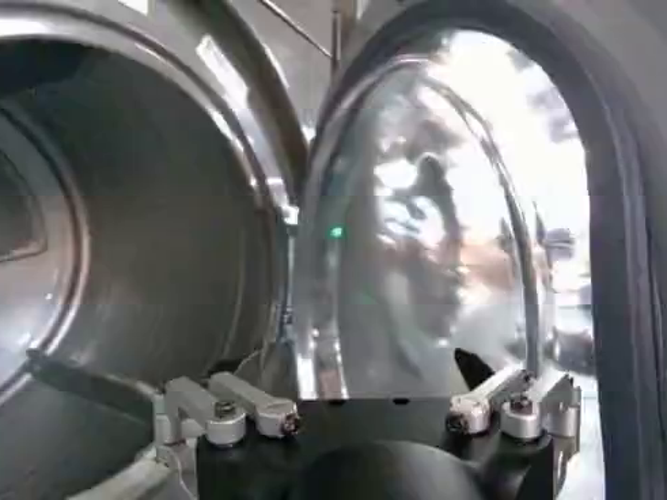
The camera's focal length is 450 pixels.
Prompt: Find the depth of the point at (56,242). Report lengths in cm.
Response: 92 centimetres

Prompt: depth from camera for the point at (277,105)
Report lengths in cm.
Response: 51 centimetres

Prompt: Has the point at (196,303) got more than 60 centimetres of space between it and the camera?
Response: yes

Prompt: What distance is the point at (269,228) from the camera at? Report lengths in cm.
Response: 53 centimetres

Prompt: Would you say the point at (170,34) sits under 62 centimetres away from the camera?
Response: yes

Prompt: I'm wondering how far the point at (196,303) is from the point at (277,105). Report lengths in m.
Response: 0.40 metres

